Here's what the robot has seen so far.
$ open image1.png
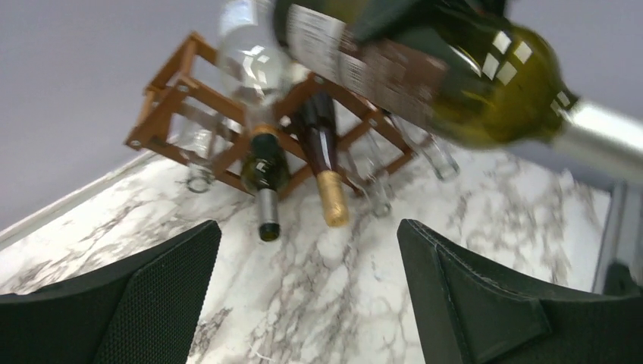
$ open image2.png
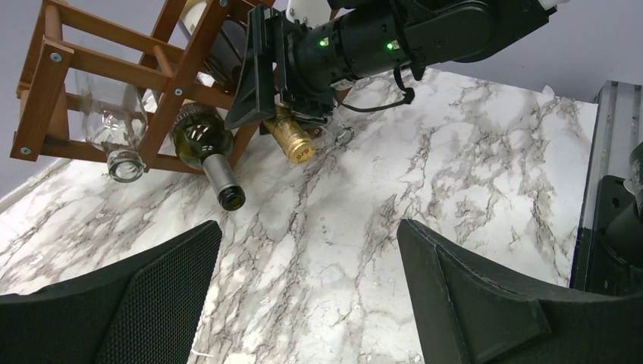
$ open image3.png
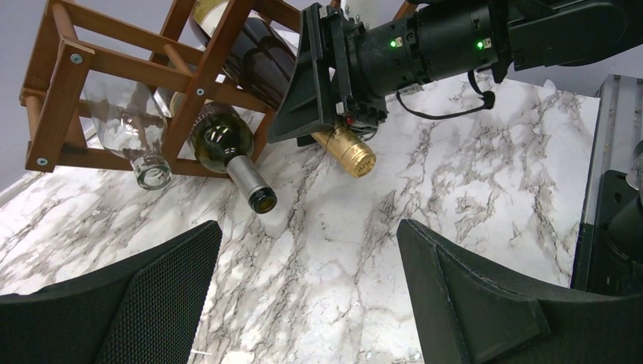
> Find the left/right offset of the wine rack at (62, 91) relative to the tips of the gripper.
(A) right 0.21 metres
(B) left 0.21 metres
(B)
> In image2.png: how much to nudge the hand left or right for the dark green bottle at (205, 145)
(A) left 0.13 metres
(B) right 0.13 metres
(A)
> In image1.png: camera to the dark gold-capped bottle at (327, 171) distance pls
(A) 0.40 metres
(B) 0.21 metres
(A)
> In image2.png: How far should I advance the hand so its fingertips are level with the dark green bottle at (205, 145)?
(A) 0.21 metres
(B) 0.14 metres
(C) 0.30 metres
(A)
